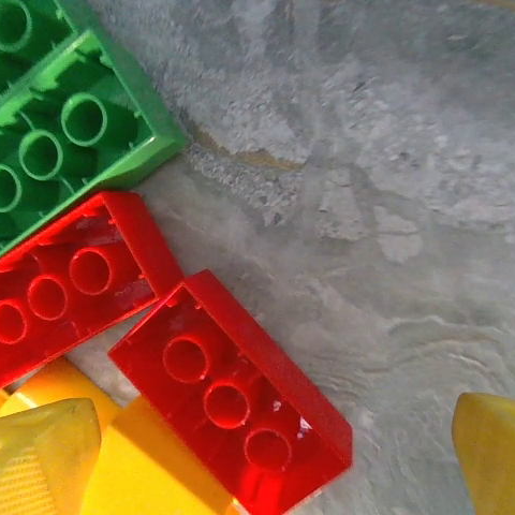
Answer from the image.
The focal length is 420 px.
How far laterally do the gripper fingers have to travel to be aligned with the upturned red brick seen at x=233, y=397? Measure in centimeters. -> It's 1.1cm left.
Should the end effector go left or right so it's aligned with the yellow brick seen at x=142, y=467? -> It's left for the yellow brick seen at x=142, y=467.
by how far is the yellow brick seen at x=142, y=467 above or below the gripper axis in the wrist cam image
Measure in centimeters. -> Should be 2.1cm down.
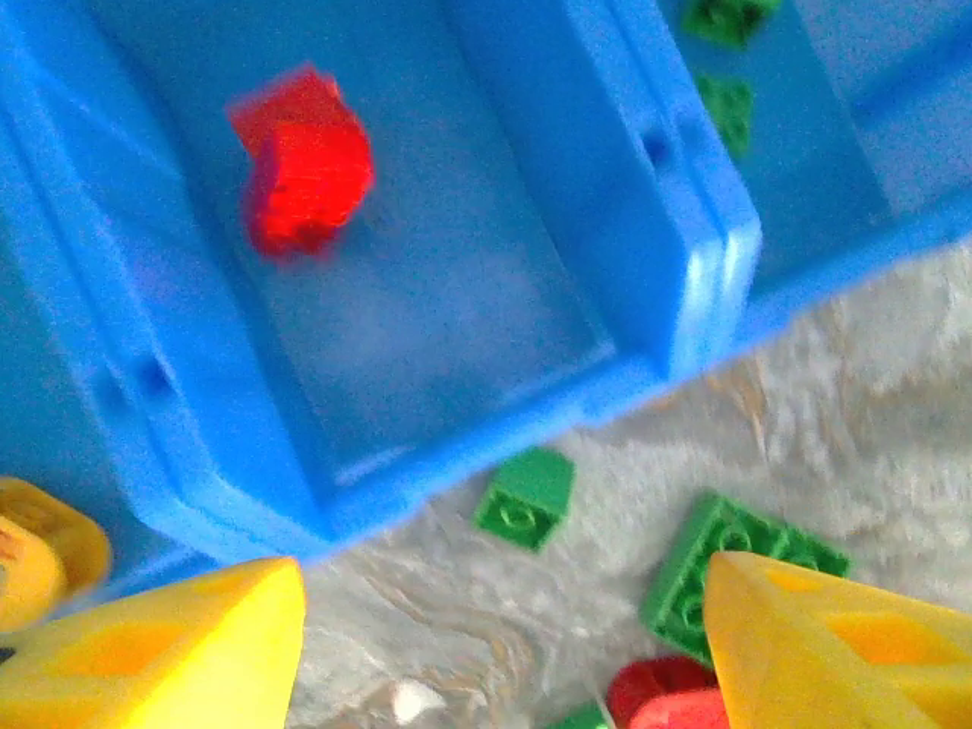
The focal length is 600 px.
How far laterally do the gripper fingers have to travel to be aligned with the blurred red brick? Measure in centimeters. -> It's 7.3cm left.
by how far is the blurred red brick above or below the gripper axis in the wrist cam image
Measure in centimeters. -> Should be 4.6cm up.
